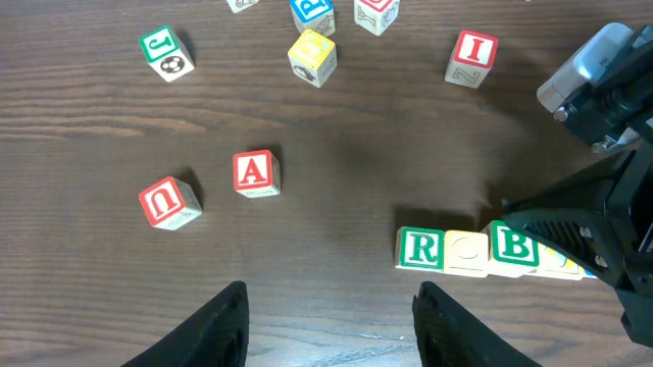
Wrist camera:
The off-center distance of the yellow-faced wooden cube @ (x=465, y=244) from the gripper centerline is 9.6 centimeters to the right.
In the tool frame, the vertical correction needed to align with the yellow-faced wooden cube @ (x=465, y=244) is 6.7 centimeters down.
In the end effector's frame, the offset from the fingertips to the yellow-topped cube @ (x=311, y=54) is 1.4 centimeters to the left, 4.8 centimeters up and 22.3 centimeters forward.
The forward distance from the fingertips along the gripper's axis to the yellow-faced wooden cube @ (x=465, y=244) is 11.8 centimeters.
